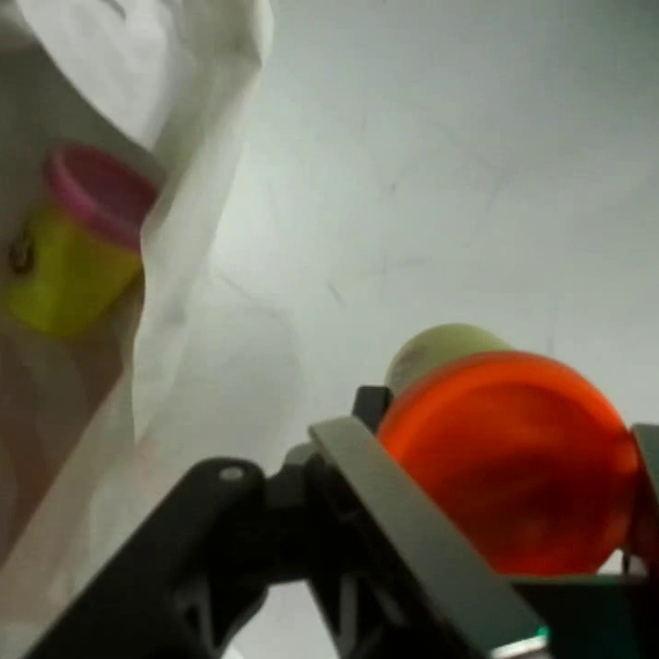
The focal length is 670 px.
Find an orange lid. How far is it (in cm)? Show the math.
Position in the image: (507, 436)
Edge pixels: (443, 366), (612, 551)
Size in pixels = sqrt((612 - 443)^2 + (551 - 366)^2) = 251 px
Physical size ≈ 4.9 cm
Distance from the camera = focal length * physical size / size in pixels = 670 * 4.9 / 251 = 13.1 cm
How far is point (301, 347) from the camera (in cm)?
26.1
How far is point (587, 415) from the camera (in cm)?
12.5
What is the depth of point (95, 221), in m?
0.229
